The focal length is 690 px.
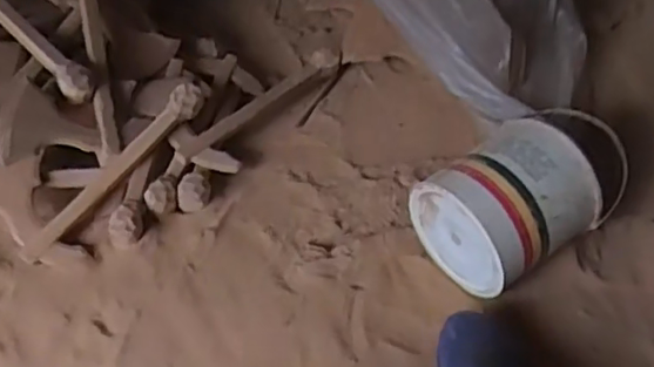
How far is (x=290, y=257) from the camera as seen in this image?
101.4 centimetres

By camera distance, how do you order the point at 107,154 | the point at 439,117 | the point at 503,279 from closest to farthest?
1. the point at 503,279
2. the point at 107,154
3. the point at 439,117

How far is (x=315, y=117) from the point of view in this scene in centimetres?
123.1

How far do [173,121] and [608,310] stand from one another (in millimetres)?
691

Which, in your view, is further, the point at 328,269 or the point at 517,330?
the point at 328,269

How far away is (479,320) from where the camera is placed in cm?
87.6

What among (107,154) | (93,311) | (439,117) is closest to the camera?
(93,311)

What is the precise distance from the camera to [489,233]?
837 mm

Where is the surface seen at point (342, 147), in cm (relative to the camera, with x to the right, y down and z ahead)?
(2.6, -6.2, 117.5)

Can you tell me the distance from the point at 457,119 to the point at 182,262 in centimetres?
51.3

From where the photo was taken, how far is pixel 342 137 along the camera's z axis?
1.190 metres

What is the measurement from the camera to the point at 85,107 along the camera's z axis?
1106 mm

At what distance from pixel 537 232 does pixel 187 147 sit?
0.569 metres

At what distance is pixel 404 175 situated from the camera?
110.6 centimetres

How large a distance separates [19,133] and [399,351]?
2.058 feet

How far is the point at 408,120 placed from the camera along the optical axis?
119.9cm

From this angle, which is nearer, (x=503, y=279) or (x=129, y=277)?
(x=503, y=279)

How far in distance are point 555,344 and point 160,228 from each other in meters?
0.602

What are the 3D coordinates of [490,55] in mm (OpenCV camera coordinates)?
(258, -202, 1105)

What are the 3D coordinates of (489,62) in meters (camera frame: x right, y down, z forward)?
(0.257, -0.192, 1.109)

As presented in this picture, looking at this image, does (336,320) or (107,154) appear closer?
(336,320)

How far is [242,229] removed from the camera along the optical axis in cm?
106.9

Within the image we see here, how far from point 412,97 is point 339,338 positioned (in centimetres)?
49.9
